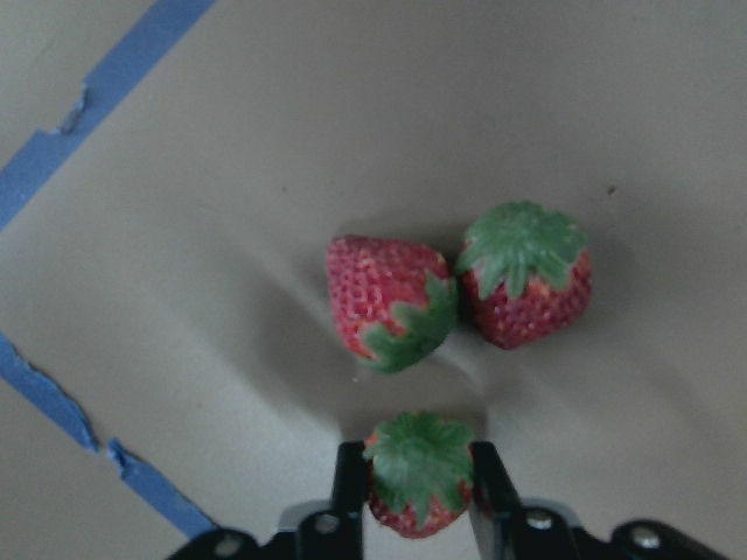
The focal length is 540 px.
- How far away from the viewer does the strawberry at (522, 263) sit in cm?
- 12.0 cm
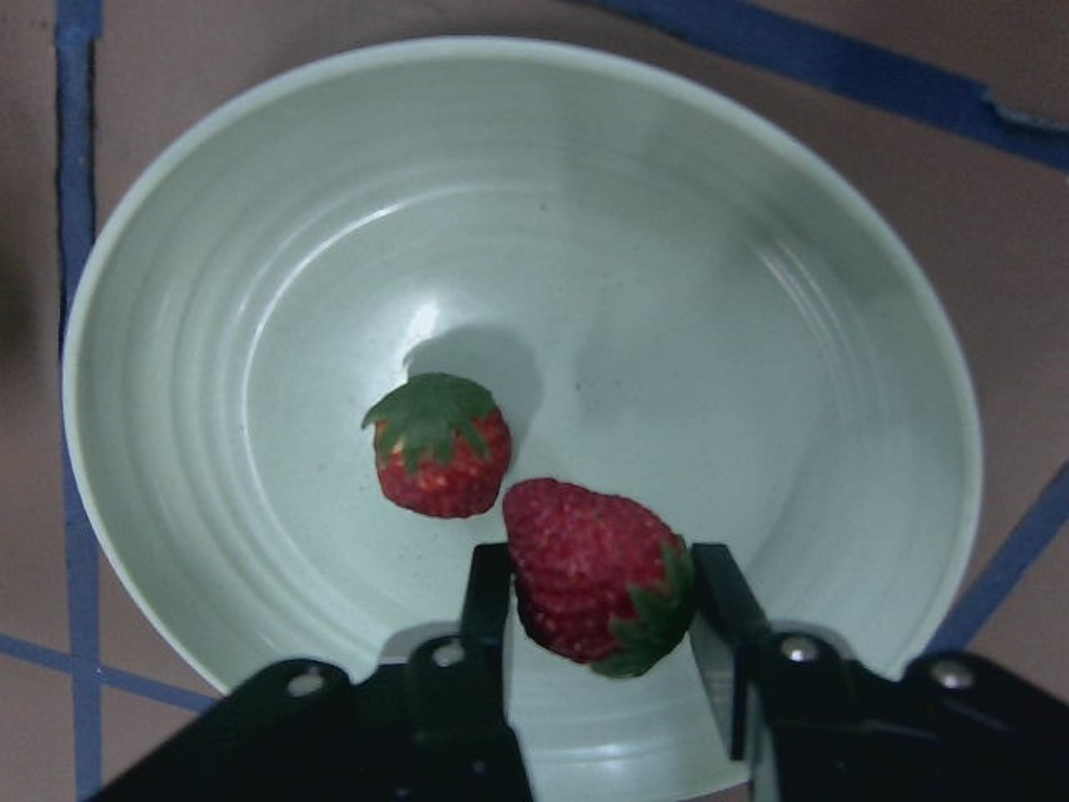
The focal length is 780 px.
- How far away from the viewer does the strawberry at (603, 568) sit in cm?
- 13.8 cm
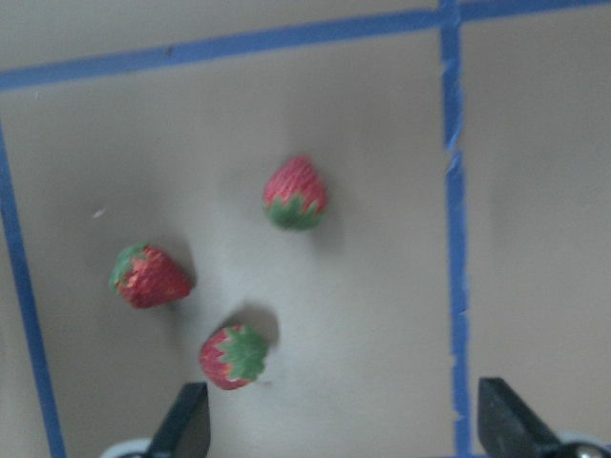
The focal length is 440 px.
- How far away from the viewer does the strawberry at (147, 279) sit in cm?
- 21.6 cm
